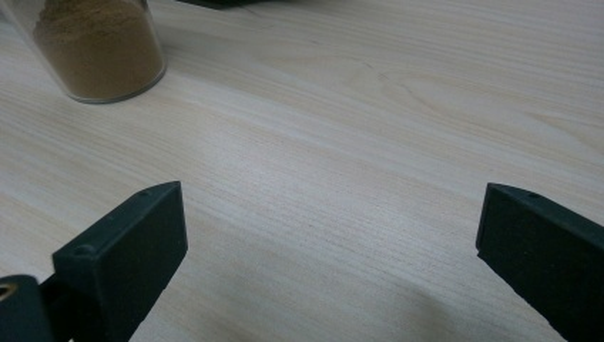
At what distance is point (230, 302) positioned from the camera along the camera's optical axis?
11.0cm

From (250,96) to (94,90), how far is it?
85mm

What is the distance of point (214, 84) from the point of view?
7.31 inches

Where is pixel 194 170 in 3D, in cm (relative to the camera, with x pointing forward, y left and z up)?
(14.6, 5.0, 0.1)

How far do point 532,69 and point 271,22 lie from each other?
0.597 feet

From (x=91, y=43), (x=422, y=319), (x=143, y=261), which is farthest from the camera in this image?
(x=91, y=43)

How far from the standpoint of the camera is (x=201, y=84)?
0.608 ft

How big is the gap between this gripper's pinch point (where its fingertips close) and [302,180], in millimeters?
33

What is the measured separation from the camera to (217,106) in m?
0.174

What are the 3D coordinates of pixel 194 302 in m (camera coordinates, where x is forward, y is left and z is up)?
(0.110, 0.038, -0.047)

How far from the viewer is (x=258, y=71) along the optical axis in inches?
7.64

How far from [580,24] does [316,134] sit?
0.237 m

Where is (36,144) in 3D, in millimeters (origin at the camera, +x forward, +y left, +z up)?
(155, 134, 14)

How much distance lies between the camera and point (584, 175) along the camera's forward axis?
14.8cm

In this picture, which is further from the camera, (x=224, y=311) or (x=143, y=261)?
(x=224, y=311)

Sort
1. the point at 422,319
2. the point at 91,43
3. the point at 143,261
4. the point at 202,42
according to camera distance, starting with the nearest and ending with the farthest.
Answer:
1. the point at 143,261
2. the point at 422,319
3. the point at 91,43
4. the point at 202,42

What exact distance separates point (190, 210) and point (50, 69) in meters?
0.115

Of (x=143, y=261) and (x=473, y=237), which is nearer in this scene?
(x=143, y=261)

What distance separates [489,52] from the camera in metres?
0.212

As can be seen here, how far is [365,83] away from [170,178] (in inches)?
4.87

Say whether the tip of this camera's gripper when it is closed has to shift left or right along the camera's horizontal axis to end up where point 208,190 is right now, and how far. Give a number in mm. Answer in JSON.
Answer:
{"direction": "left", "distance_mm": 51}

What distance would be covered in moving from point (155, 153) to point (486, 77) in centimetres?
20.0

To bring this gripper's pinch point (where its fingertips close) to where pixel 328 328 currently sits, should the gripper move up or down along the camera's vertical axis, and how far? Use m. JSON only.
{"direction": "down", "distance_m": 0.046}

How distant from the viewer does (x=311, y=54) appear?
0.206 metres

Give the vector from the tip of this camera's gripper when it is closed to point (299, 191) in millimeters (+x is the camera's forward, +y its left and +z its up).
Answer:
(27, 9, -1)

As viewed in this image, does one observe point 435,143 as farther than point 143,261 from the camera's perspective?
Yes

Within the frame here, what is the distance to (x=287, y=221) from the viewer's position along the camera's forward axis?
0.131 m
